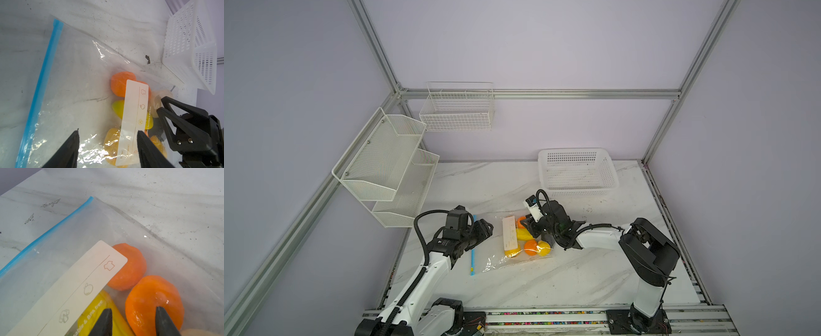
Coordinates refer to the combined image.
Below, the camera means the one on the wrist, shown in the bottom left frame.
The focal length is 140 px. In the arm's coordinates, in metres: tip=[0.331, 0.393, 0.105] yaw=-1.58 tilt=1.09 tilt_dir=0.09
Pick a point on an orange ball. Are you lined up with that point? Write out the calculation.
Orange ball: at (144, 297)
Spot straight below the gripper: (138, 320)
Gap right in the picture ≈ 0.007 m
Gap up in the picture ≈ 0.018 m
Picture right, in the arm's axes = (cos(yaw), sin(yaw)) = (cos(-1.58), sin(-1.58)) = (-0.009, -1.000)
Picture up, in the arm's axes = (-sin(yaw), cos(yaw)) = (1.000, -0.009)
Move = gap right × picture right + gap up × picture up = 0.007 × (-0.009, -1.000) + 0.018 × (1.000, -0.009) = (0.018, -0.007) m
Target = tip + move = (0.331, 0.393) + (0.018, -0.007) = (0.349, 0.386) m
Distance to move = √(0.018² + (-0.007)²) = 0.019 m
Lined up (within 0.02 m)? 0.019 < 0.02, so yes
